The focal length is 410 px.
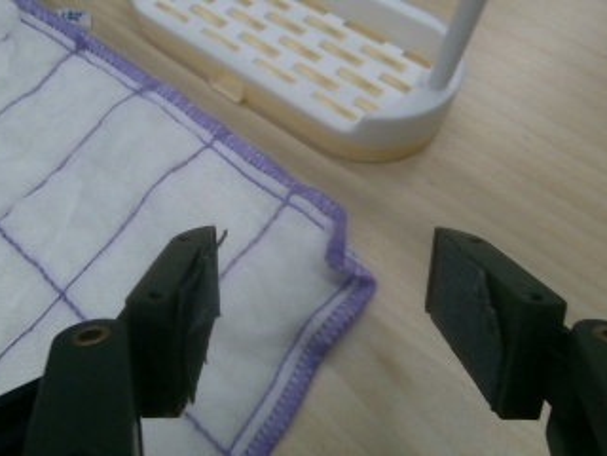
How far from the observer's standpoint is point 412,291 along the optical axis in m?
0.14

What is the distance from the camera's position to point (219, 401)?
12.7 centimetres

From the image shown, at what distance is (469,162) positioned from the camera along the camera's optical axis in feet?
0.55

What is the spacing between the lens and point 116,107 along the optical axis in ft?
0.58

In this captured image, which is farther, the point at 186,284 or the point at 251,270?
the point at 251,270

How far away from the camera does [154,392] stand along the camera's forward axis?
0.07 m

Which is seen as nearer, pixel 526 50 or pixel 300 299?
pixel 300 299

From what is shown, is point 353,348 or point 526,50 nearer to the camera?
point 353,348

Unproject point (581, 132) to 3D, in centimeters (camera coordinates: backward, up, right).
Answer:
(-17.6, 4.0, 11.6)

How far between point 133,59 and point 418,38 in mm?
130

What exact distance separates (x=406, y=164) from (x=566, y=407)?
114mm

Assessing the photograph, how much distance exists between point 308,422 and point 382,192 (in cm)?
8.6

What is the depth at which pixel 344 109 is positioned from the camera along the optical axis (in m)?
0.16

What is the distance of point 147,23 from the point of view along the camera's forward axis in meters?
0.19

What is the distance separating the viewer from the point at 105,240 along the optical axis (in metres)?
0.15

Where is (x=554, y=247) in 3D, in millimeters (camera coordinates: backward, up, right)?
(-152, -7, 91)

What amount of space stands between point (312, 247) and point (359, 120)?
0.161ft

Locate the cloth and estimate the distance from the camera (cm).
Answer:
(25, 190), 15.9 cm
